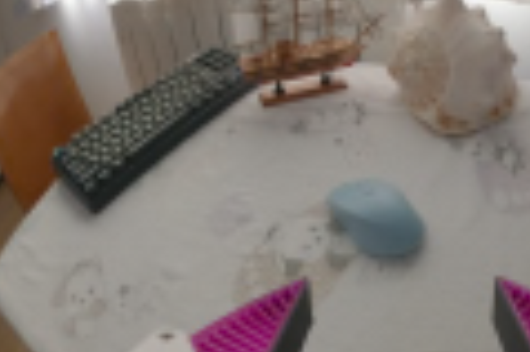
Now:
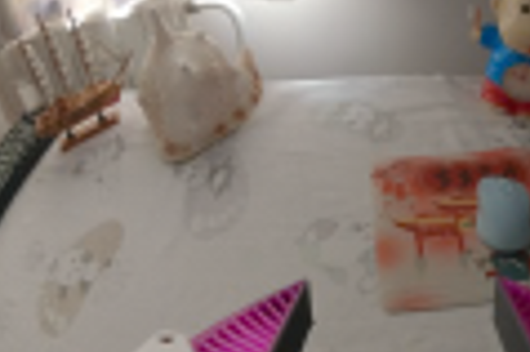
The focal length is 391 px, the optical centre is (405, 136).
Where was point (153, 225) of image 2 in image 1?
[441, 195]
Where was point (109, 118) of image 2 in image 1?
[334, 81]
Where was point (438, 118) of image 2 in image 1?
out of view
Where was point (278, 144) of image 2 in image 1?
out of view
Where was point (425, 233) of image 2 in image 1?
out of view
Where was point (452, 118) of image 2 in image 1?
out of view
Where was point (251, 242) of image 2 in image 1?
out of view
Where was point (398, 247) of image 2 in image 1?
out of view
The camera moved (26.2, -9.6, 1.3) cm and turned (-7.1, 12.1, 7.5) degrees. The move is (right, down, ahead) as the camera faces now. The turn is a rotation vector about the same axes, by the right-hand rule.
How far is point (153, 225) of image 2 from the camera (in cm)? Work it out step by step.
In image 1: (441, 195)
Lens distortion: too large to triangulate
Estimated depth: about 39.1 cm
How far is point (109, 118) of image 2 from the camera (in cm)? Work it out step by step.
In image 1: (334, 81)
Lens distortion: too large to triangulate
Estimated depth: about 50.8 cm
